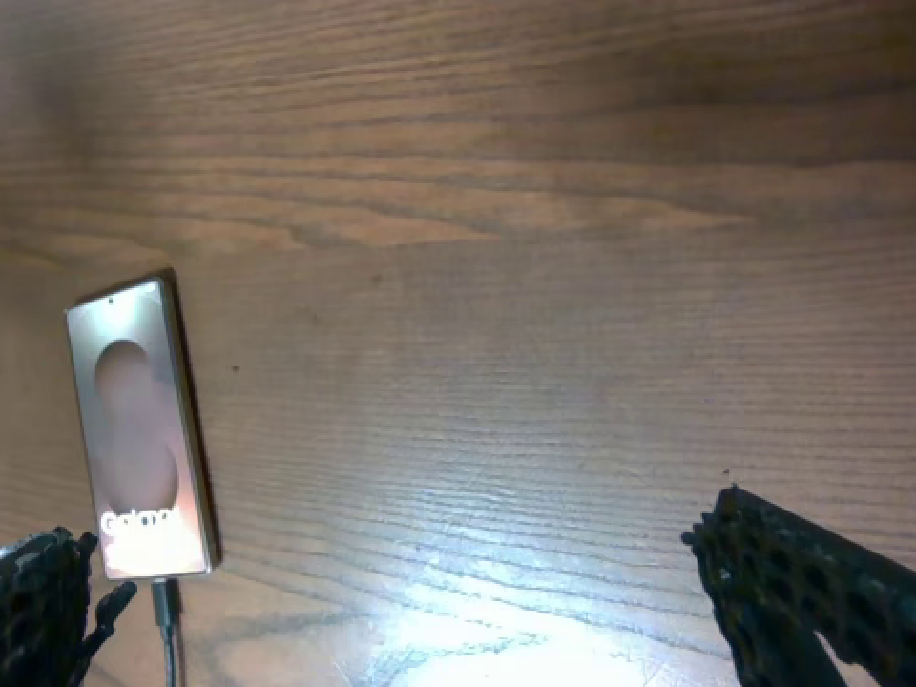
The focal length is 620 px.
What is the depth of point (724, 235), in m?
0.250
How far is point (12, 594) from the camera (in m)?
0.079
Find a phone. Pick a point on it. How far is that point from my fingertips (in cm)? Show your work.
Where the fingertips would meet: at (370, 568), depth ≈ 9.5 cm
Phone: at (124, 323), depth ≈ 34.8 cm
Ahead = object depth - fingertip depth = 34.8 - 9.5 = 25.3 cm
Right of the fingertips ≈ -13.9 cm
Down from the fingertips ≈ -4.5 cm
Distance = sqrt(ahead^2 + right^2 + down^2) = sqrt(25.3^2 + (-13.9)^2 + (-4.5)^2) = 29.2 cm
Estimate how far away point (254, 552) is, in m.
0.326
